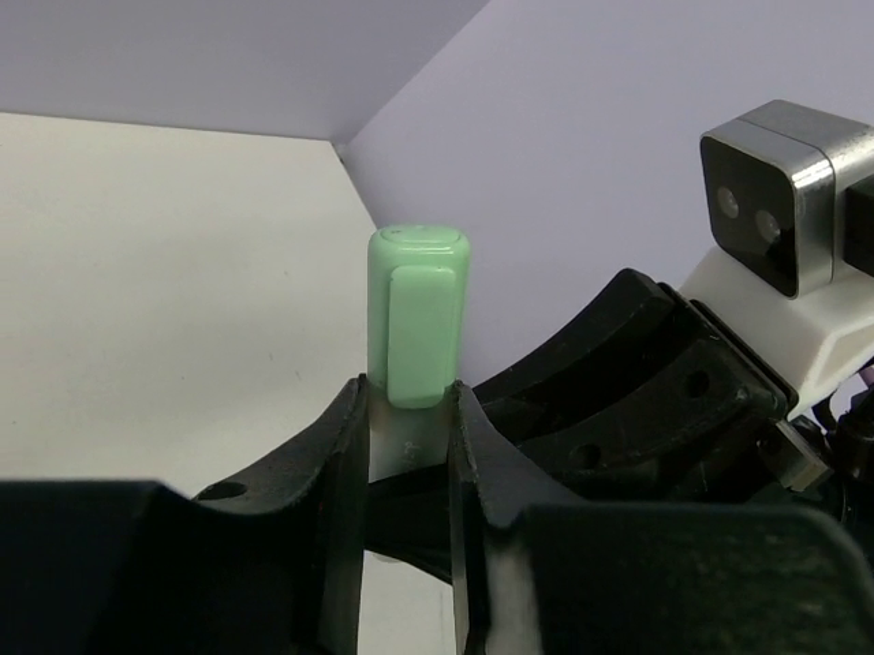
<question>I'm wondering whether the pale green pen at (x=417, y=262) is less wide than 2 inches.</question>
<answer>Yes.</answer>
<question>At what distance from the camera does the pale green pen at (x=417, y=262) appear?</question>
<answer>0.119 meters.</answer>
